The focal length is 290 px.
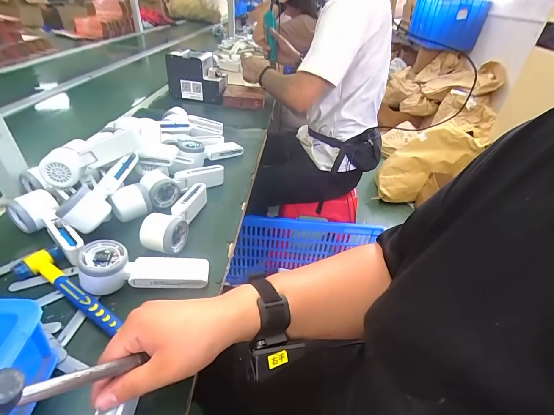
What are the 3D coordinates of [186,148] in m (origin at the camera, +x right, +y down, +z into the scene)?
(-0.200, -0.130, 0.651)

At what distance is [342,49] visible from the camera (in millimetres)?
986

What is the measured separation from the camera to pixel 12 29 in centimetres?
122.4

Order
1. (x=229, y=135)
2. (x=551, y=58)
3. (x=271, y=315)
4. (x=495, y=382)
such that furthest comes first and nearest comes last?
(x=551, y=58) > (x=229, y=135) > (x=271, y=315) > (x=495, y=382)

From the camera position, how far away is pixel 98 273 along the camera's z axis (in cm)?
37.4

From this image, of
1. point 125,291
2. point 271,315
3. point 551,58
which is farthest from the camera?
point 551,58

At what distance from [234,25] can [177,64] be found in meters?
1.447

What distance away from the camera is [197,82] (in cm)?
99.0

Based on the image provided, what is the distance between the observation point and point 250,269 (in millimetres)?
1267

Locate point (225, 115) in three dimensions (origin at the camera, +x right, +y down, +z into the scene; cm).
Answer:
(-18.9, -34.2, 108.8)

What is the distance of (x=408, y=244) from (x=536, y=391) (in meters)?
0.171

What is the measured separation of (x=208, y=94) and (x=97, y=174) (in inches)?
22.85

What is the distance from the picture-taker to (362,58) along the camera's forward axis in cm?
83.2

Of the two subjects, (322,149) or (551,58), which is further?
(551,58)

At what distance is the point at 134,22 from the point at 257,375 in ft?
7.631

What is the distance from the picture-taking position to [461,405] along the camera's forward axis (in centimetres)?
19.7

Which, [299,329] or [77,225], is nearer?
[299,329]

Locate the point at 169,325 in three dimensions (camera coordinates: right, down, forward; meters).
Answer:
(-0.102, 0.113, 0.281)

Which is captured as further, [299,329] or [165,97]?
[165,97]

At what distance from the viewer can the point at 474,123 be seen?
6.928 feet

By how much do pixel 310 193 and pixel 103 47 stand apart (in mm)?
1453

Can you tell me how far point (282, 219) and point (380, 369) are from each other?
81.8cm

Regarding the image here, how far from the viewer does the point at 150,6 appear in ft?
7.311
